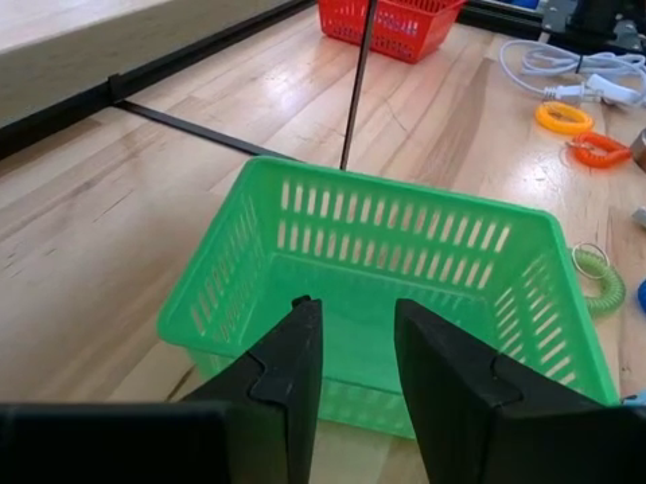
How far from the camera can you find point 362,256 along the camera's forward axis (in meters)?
0.24

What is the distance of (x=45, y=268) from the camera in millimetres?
232

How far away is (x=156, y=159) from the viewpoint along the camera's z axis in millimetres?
316

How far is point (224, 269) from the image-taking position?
7.65 inches

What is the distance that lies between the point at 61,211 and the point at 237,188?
13.5 cm

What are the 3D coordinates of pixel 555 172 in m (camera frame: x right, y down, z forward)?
(0.190, -0.057, 0.356)

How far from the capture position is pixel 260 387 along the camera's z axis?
63mm

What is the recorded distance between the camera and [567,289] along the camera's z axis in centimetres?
18.0

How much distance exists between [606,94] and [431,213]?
381mm

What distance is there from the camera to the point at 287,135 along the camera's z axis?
0.36 meters

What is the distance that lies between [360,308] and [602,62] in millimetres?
468

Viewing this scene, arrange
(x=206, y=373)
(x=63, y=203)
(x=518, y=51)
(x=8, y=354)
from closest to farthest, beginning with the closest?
1. (x=206, y=373)
2. (x=8, y=354)
3. (x=63, y=203)
4. (x=518, y=51)

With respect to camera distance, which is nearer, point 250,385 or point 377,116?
point 250,385

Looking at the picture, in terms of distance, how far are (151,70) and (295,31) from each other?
0.714 feet

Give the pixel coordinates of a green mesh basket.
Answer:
[385, 291]

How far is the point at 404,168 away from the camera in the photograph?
0.34 metres

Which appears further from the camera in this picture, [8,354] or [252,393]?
[8,354]

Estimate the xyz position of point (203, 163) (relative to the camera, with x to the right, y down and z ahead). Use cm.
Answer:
(-8.7, -5.7, 31.9)
